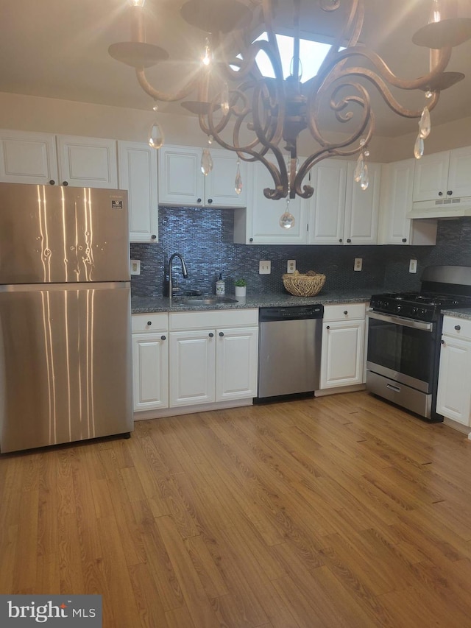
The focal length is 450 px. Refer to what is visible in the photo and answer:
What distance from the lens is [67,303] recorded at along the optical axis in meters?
2.87

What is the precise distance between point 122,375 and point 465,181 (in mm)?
2927

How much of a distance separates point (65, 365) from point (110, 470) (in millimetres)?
739

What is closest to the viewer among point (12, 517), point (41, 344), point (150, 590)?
point (150, 590)

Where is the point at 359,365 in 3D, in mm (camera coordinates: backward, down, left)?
(-4086, 469, -1128)

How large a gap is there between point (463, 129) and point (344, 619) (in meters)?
3.73

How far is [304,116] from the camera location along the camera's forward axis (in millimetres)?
1481

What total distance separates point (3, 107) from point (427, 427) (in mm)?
3919

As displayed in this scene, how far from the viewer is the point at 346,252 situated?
4.55 m

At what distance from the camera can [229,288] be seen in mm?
4102

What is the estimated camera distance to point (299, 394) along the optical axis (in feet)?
13.2

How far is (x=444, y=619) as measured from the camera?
1674 millimetres

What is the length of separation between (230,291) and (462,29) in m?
3.12

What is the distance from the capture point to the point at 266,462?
283 cm

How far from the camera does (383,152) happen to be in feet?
15.0

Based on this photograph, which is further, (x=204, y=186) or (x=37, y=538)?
(x=204, y=186)

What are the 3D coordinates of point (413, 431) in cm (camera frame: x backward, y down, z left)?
(-333, 87, -132)

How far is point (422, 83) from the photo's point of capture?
125 cm

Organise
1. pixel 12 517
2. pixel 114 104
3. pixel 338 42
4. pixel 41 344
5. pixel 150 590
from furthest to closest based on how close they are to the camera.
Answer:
pixel 114 104, pixel 41 344, pixel 12 517, pixel 150 590, pixel 338 42

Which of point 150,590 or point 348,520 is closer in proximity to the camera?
point 150,590

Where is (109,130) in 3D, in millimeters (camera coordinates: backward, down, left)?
(-3531, -1441, 993)

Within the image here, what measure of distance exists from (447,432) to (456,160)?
2.08 metres

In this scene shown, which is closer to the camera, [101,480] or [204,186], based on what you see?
[101,480]
